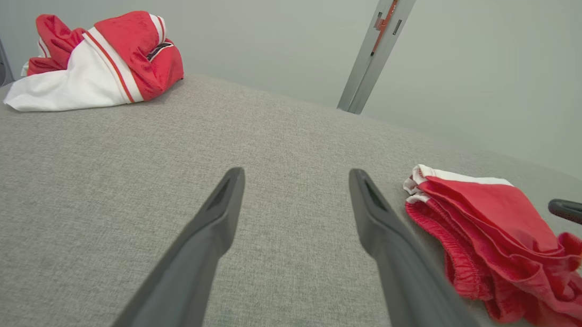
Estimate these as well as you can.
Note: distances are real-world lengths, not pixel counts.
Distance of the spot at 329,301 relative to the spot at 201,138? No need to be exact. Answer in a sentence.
Measured in 3D, the distance from the spot at 201,138 to the spot at 329,301 is 19 cm.

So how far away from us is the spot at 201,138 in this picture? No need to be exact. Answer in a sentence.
Relative to the camera, the spot at 201,138 sits at a depth of 27 cm.

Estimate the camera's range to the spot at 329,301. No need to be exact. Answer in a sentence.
The picture puts the spot at 329,301 at a depth of 18 cm.

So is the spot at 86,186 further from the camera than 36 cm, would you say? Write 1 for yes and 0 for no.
0

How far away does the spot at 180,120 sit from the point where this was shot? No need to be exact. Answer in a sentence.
Seen from the camera, the spot at 180,120 lies at a depth of 29 cm.

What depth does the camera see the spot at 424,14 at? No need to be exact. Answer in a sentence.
Along the camera's viewing axis, the spot at 424,14 is 60 cm out.

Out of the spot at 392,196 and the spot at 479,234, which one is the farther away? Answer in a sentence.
As for the spot at 392,196 and the spot at 479,234, the farther away is the spot at 392,196.

